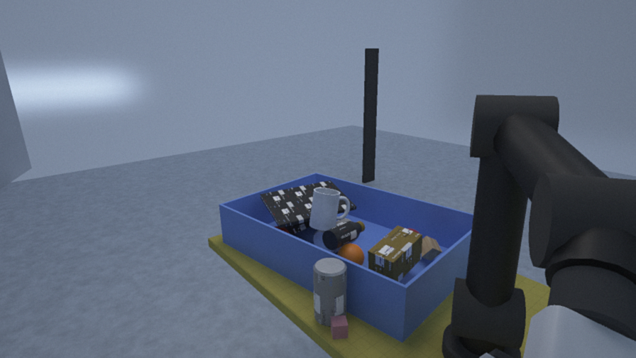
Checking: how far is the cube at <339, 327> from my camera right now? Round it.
approx. 27 in
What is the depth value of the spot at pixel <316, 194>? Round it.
approx. 37 in
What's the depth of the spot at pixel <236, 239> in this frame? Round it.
approx. 41 in
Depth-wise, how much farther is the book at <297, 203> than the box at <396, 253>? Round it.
approx. 11 in
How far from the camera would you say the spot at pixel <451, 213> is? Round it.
approx. 39 in
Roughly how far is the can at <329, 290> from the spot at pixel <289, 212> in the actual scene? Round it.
approx. 14 in
